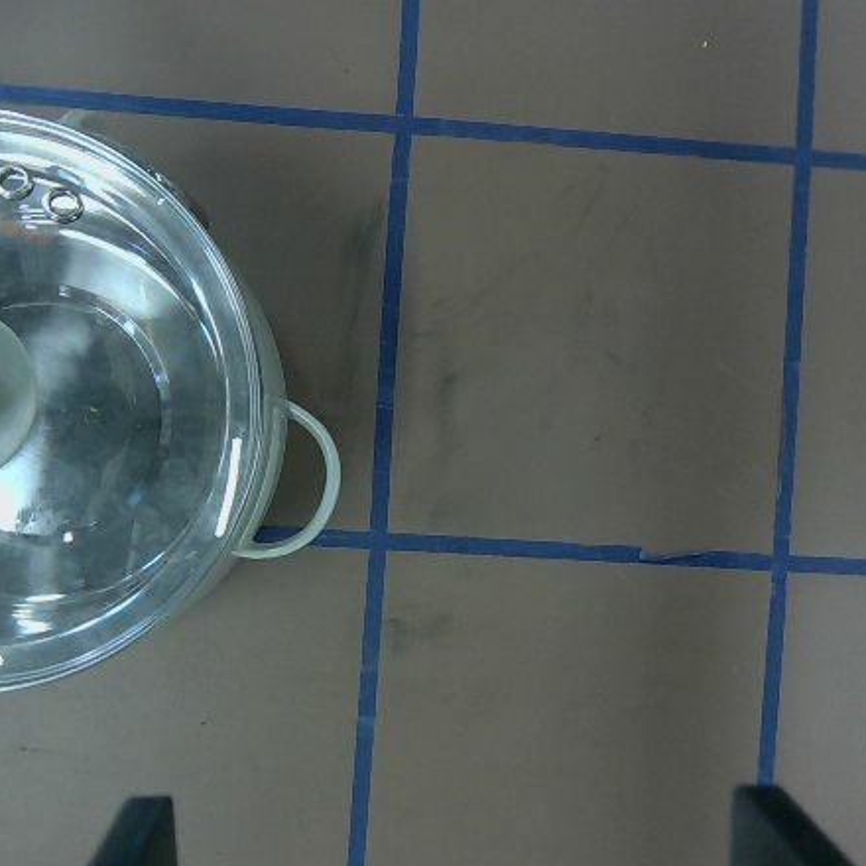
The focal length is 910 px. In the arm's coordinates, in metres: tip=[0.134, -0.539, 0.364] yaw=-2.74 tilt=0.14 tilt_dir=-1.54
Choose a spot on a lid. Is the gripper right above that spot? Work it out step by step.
Lid: at (8, 453)
Where the gripper would land: (370, 599)
Error right in the picture ≈ -0.146 m
Error up in the picture ≈ 0.075 m
Picture right, in the arm's axes = (cos(yaw), sin(yaw)) = (cos(-2.74), sin(-2.74)) = (-0.920, -0.391)
Picture up, in the arm's axes = (-sin(yaw), cos(yaw)) = (0.391, -0.920)
Move = error right * picture right + error up * picture up = -0.146 * (-0.920, -0.391) + 0.075 * (0.391, -0.920) = (0.164, -0.012) m
Goal = tip + move = (0.134, -0.539) + (0.164, -0.012) = (0.298, -0.551) m
Distance to move = sqrt(0.164^2 + (-0.012)^2) = 0.164 m
Lined up (within 0.02 m)? 0.164 >= 0.02, so no
